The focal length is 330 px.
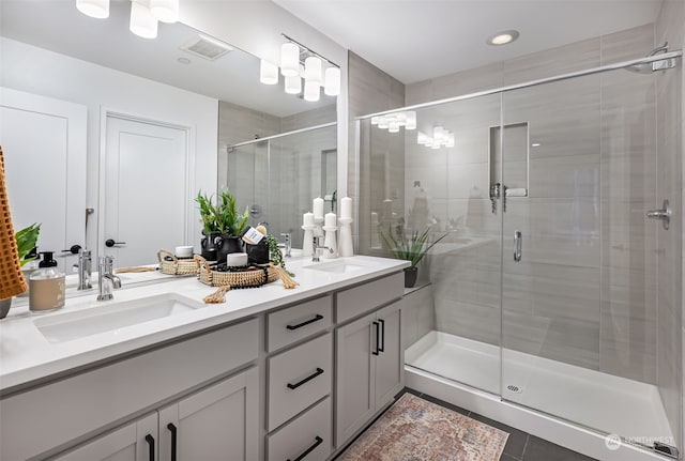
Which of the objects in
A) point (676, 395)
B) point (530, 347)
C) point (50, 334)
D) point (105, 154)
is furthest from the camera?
point (530, 347)

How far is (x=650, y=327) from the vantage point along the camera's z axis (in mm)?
2039

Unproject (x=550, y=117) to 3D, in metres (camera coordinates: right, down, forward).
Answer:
(1.43, -0.78, 2.25)

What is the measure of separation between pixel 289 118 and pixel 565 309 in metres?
2.29

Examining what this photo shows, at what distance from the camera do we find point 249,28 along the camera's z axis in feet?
5.97

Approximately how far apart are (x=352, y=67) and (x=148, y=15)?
1469mm

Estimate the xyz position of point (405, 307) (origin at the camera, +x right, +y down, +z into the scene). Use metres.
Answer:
(0.47, 0.58, 2.46)

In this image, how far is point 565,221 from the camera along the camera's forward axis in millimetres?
2250

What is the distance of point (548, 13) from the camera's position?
202cm

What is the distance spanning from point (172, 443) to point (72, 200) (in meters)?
0.94

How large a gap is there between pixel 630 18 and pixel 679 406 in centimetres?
223

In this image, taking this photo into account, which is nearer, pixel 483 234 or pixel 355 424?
pixel 355 424

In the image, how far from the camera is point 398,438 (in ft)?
5.78

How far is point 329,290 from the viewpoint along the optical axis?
1438 millimetres

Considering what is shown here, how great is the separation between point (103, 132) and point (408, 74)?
8.05 ft

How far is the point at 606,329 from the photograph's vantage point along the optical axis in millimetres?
2174

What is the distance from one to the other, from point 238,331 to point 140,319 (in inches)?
14.9

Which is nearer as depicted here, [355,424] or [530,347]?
[355,424]

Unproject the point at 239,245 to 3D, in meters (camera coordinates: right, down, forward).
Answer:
(-0.50, 0.07, 1.60)

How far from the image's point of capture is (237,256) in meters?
1.46

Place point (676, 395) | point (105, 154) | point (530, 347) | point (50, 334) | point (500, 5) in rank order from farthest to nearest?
point (530, 347), point (500, 5), point (676, 395), point (105, 154), point (50, 334)

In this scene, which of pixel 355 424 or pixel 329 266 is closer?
pixel 355 424

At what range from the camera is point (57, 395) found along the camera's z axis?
0.74m
